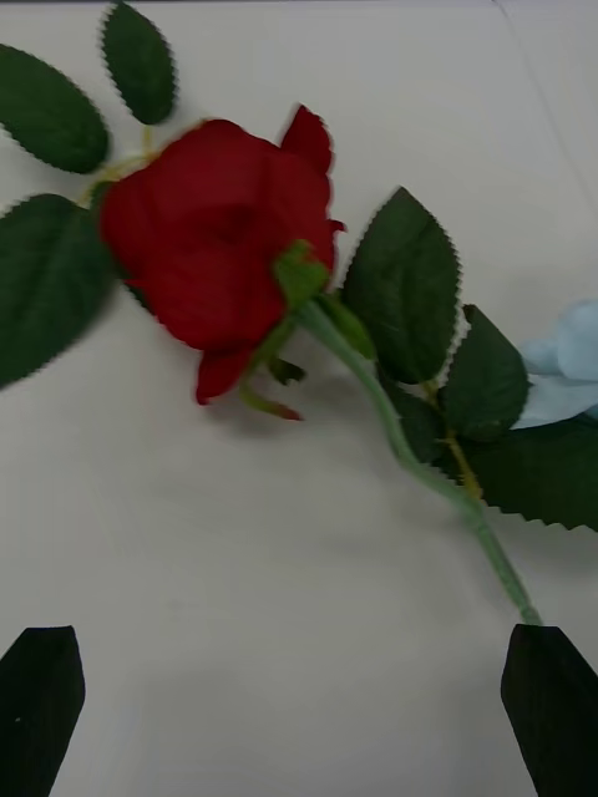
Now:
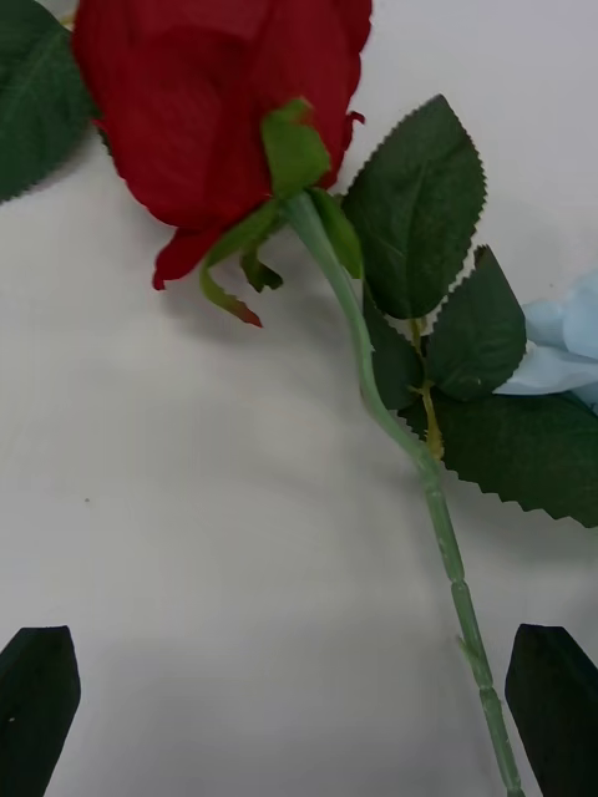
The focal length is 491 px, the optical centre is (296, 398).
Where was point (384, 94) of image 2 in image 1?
[349, 193]
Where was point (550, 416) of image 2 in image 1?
[567, 439]
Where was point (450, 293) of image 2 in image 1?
[452, 354]
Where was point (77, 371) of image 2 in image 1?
[143, 490]
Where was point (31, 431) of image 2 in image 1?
[113, 553]
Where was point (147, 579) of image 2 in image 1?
[242, 668]
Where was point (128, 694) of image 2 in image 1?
[248, 785]
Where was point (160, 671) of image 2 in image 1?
[272, 757]
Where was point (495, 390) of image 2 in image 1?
[512, 426]
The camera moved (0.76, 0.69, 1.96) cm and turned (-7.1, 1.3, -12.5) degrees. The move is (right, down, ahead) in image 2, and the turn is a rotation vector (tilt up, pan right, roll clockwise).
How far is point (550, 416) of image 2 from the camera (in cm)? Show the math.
Same point in image 1: (567, 439)
Lens distortion: small
With the camera's turn undone = (567, 439) rotated by (7.1, -1.3, 12.5) degrees = (542, 434)
Disparity in y = 434 - 416 = 18 px
Pixels from centre = 434 - 398 = 36 px
Depth = (focal length · move down - pixels from centre · move ahead) / disparity = (491 · 0.69 - 36 · 1.96) / 18 = (338.79 - 70.56) / 18 = 268.23 / 18 = 14.9 cm
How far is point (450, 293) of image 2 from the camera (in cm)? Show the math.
Same point in image 1: (452, 354)
Lens distortion: small
With the camera's turn undone = (452, 354) rotated by (7.1, -1.3, 12.5) degrees = (455, 327)
Disparity in y = 327 - 293 = 34 px
Pixels from centre = 327 - 398 = -71 px
Depth = (focal length · move down - pixels from centre · move ahead) / disparity = (491 · 0.69 - (-71) · 1.96) / 34 = (338.79 - (-139.16)) / 34 = 477.95 / 34 = 14.1 cm
